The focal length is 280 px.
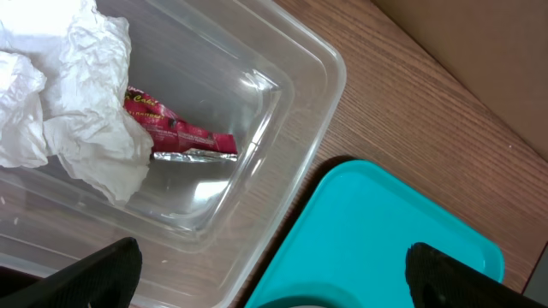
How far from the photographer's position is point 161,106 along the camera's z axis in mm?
220

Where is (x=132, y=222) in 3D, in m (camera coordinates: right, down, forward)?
(-0.127, 0.061, 0.246)

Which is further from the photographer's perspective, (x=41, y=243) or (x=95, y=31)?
(x=41, y=243)

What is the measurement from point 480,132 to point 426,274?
34.6cm

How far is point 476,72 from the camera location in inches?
11.66

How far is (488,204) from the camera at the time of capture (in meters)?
0.367

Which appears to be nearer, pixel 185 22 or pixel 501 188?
pixel 185 22

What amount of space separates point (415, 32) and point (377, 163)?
146mm

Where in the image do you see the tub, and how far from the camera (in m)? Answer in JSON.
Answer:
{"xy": [330, 73], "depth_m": 0.173}

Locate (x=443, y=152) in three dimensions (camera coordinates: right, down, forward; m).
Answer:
(0.205, -0.003, 0.335)

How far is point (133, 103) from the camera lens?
21.3 centimetres

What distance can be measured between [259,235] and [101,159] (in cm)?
15.3

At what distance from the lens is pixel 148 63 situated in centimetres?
23.5

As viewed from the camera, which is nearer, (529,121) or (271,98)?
(271,98)

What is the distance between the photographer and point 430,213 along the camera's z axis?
33.4cm

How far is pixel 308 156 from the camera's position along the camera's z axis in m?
0.175

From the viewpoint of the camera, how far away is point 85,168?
0.674 feet

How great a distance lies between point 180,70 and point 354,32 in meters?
0.177
